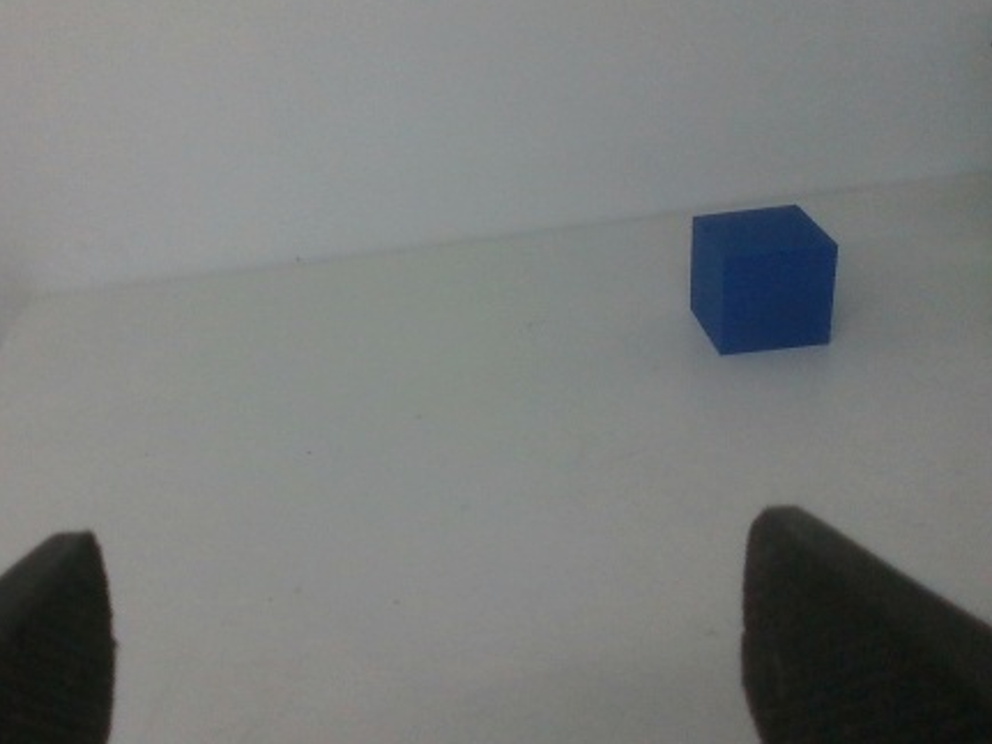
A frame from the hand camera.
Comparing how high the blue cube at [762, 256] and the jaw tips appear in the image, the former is higher.
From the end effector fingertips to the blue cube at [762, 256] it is 388mm.
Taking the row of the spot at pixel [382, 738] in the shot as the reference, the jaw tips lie above it.
